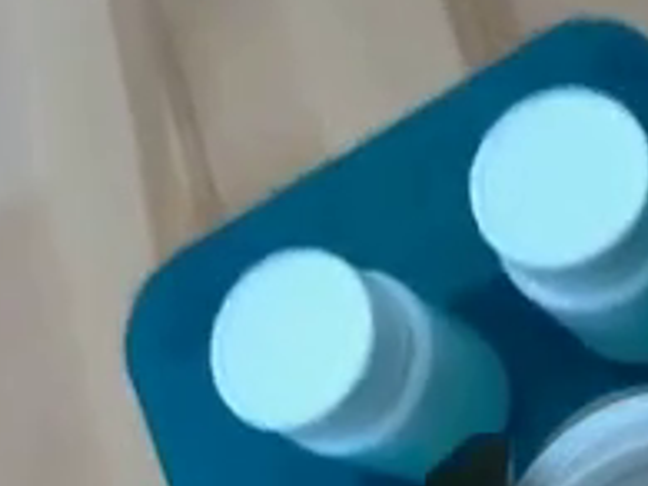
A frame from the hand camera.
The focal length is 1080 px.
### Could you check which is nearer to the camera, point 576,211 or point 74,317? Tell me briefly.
Weighing point 576,211 against point 74,317 for camera distance, the nearer is point 576,211.

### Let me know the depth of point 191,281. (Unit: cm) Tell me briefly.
The distance between the lens and point 191,281 is 23.5 cm.

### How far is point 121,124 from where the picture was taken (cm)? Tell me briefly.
The range from the camera to point 121,124 is 34.7 cm.

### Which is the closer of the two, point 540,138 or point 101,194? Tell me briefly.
Between point 540,138 and point 101,194, the lens is nearest to point 540,138.

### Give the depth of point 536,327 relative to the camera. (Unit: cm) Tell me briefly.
Point 536,327 is at a depth of 26.3 cm.

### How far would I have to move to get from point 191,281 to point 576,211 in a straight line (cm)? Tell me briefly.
A string stretched from point 191,281 to point 576,211 would measure 8.5 cm.

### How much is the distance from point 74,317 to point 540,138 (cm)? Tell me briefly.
The direct distance between point 74,317 and point 540,138 works out to 17.7 cm.

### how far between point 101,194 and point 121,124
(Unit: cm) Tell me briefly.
Taking depth into account, point 101,194 and point 121,124 are 2.2 cm apart.

